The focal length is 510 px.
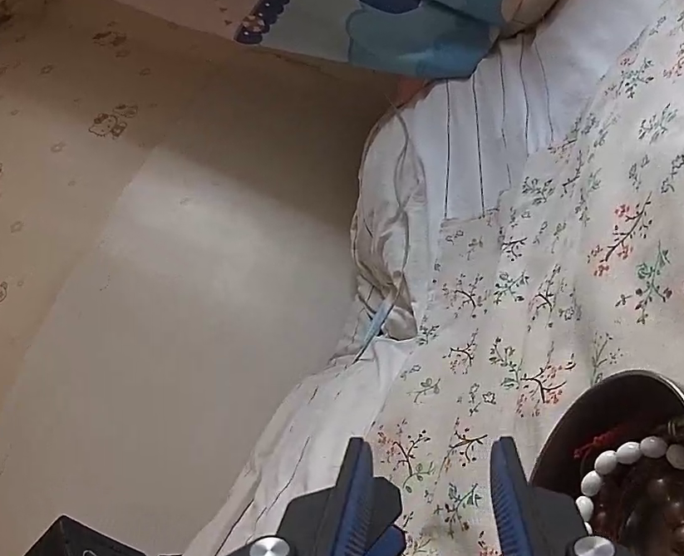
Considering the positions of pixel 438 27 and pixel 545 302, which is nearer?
pixel 545 302

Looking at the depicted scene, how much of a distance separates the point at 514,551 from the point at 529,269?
38.4cm

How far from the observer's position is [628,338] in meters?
0.224

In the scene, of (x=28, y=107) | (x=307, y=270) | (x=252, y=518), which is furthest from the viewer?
(x=28, y=107)

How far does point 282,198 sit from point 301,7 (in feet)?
1.318

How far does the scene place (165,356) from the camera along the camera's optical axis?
89.1 centimetres

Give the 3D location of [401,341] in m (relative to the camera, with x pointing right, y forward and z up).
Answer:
(0.077, 0.662, -0.083)

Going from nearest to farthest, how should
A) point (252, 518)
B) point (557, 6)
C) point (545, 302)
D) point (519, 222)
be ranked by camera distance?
point (545, 302) < point (519, 222) < point (252, 518) < point (557, 6)

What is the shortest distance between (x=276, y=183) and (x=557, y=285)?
837 mm

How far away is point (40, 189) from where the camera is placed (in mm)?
1010

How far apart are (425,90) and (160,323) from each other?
0.638m

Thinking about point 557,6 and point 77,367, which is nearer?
point 557,6

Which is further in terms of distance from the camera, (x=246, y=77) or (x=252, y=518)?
(x=246, y=77)

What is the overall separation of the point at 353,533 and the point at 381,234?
2.410ft

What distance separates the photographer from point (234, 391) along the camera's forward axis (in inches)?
34.76

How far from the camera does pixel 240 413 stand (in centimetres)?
86.5

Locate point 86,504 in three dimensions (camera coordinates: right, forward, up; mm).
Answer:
(-462, 749, -371)

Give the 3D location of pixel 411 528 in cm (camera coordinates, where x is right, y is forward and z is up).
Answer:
(5.3, 38.5, -20.7)

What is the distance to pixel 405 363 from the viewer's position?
1.806ft

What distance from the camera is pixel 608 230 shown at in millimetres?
283

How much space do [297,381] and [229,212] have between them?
0.383 meters

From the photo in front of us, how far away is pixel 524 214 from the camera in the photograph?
483mm

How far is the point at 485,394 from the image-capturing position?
371mm
